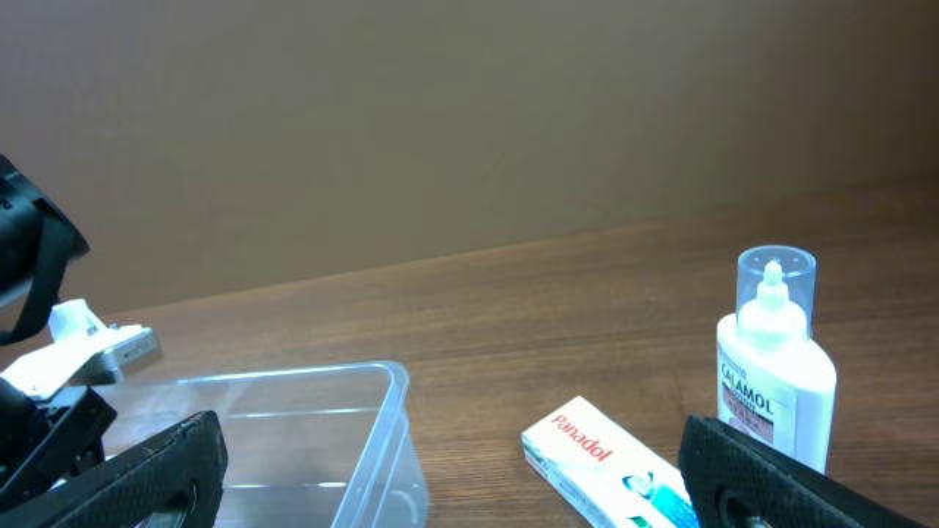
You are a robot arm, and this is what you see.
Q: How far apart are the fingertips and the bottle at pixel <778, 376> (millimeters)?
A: 183 millimeters
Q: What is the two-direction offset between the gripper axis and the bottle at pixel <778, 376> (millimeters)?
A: right: 140 millimeters, down: 63 millimeters
